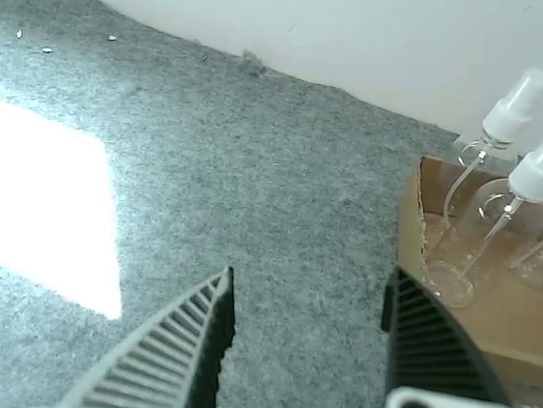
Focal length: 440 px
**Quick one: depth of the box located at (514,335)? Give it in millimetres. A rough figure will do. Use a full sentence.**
The box located at (514,335) appears at a camera distance of 300 mm.

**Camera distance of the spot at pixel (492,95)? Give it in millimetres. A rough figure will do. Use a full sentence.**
From the look of it, the spot at pixel (492,95) is 435 mm from the camera.

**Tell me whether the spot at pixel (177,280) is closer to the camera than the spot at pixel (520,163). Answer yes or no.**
no

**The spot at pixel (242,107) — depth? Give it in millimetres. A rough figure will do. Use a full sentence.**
The estimated depth of the spot at pixel (242,107) from the camera is 444 mm.

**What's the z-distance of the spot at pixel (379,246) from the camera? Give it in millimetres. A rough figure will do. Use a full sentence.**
The depth of the spot at pixel (379,246) is 340 mm.

